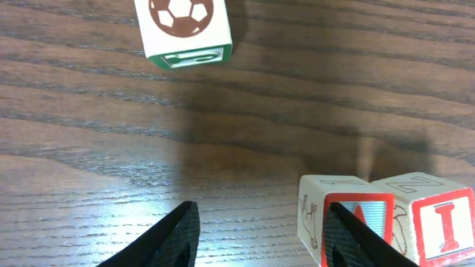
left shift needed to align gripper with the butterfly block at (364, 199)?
no
